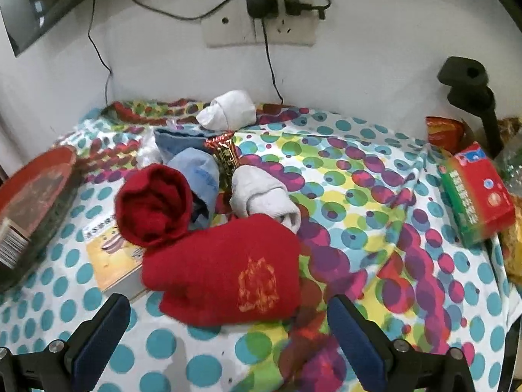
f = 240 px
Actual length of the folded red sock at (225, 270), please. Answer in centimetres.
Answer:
about 10.0 cm
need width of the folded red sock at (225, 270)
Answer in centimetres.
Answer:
about 6.2 cm
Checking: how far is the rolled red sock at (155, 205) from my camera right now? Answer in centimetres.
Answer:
about 14.7 cm
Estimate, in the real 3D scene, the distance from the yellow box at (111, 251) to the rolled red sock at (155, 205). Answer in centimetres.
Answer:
about 6.6 cm
